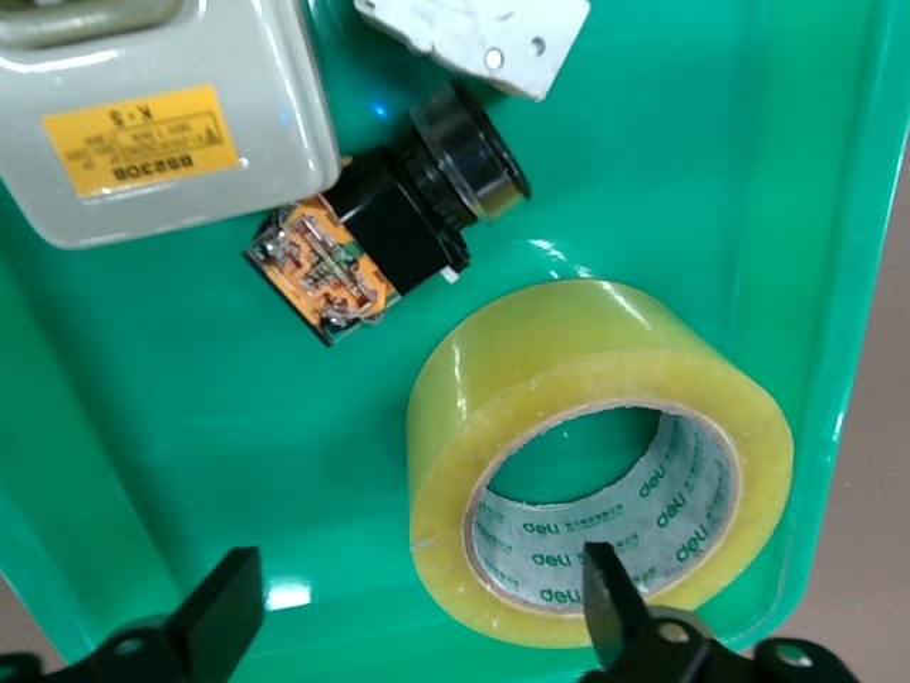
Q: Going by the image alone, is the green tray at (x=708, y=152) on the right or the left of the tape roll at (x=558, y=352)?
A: Right.
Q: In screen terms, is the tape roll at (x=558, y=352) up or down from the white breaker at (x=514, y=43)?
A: Down.
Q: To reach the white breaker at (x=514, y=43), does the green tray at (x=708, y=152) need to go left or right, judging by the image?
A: Left.
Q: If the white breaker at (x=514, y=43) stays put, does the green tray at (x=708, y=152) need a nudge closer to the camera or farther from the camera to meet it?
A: Closer.
